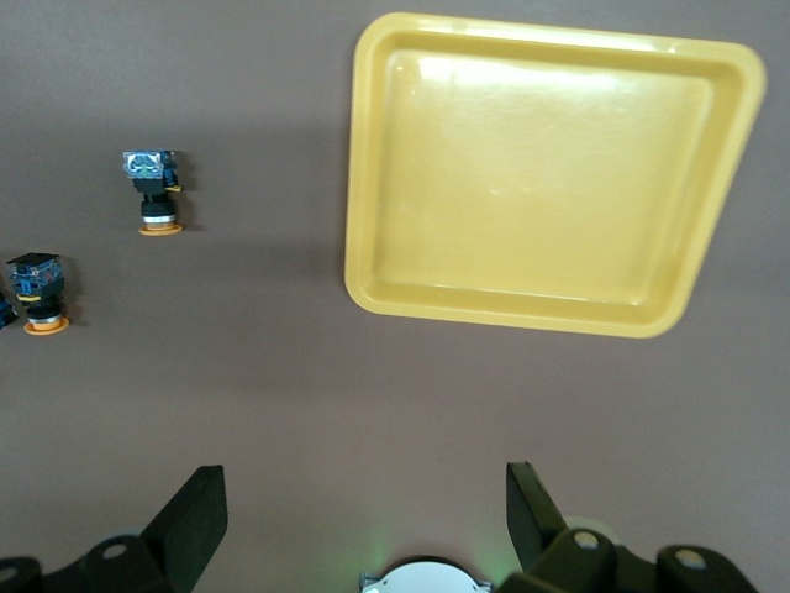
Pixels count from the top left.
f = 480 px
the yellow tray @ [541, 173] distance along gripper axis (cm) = 29.4
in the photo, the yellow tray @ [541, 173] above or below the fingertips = above
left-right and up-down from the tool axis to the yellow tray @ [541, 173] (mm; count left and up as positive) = [-146, 142]
